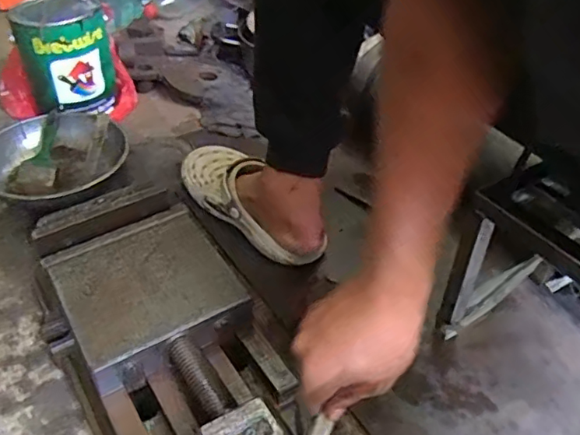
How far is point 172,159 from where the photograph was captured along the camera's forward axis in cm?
92.2

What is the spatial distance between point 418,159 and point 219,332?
1.009 feet

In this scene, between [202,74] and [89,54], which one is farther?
[202,74]

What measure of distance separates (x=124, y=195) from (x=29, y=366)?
0.795 feet

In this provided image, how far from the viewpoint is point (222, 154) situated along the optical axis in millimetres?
861

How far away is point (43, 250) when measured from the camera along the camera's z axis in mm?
617

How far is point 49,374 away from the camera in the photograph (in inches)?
24.34

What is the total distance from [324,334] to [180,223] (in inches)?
12.10

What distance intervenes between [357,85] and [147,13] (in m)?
0.97

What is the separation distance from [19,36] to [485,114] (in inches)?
34.59

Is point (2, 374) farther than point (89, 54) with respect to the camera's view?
No

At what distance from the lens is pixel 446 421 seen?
1.963ft

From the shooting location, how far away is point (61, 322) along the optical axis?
0.64 m

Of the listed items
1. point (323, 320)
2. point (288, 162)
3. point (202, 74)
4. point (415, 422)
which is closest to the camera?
point (323, 320)

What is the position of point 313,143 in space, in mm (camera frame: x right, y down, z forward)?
(25, -88, 658)

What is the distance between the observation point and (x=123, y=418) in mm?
515

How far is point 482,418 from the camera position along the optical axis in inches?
23.62

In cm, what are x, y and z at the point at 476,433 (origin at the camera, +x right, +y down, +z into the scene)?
(19.0, 22.5, 58.6)

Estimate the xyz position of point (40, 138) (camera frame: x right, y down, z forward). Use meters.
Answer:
(-0.470, -0.148, 0.974)

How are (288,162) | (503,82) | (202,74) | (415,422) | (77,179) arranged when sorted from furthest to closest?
(202,74)
(77,179)
(288,162)
(415,422)
(503,82)

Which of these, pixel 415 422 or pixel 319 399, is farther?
pixel 415 422

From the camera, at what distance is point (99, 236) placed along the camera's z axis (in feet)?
2.07

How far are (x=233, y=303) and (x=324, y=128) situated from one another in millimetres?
235
